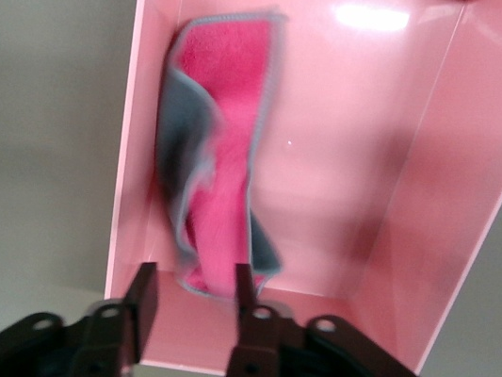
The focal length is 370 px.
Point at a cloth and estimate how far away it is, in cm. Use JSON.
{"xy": [219, 179], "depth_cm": 29.5}
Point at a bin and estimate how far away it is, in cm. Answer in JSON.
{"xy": [370, 160], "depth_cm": 32.9}
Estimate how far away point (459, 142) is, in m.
0.270
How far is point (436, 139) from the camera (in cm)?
29.6
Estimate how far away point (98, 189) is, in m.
0.338
